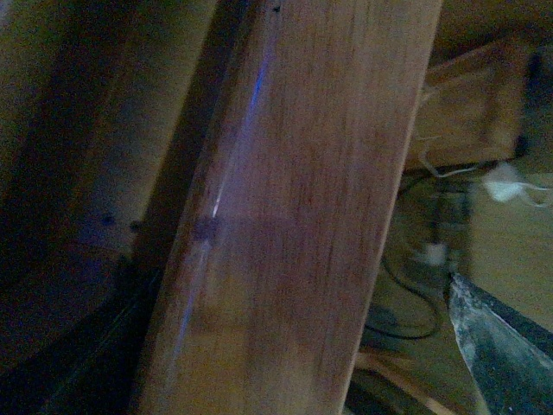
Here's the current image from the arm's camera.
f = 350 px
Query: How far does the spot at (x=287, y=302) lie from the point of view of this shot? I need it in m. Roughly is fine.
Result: Around 0.08 m.
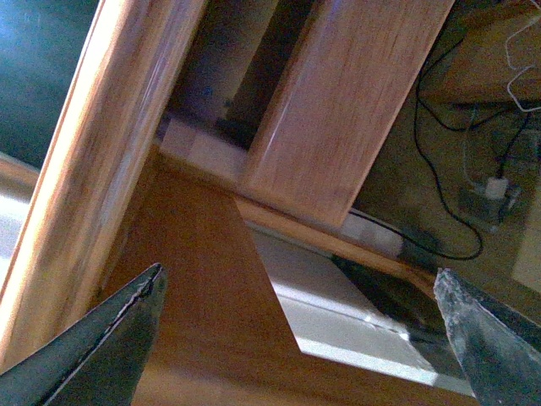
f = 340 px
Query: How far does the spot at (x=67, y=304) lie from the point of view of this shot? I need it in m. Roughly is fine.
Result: Around 0.12 m.
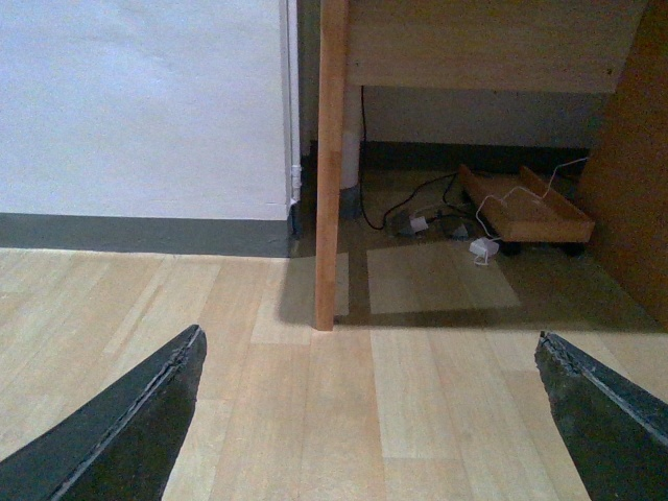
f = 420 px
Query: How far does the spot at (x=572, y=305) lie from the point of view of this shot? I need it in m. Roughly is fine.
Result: Around 0.98 m.
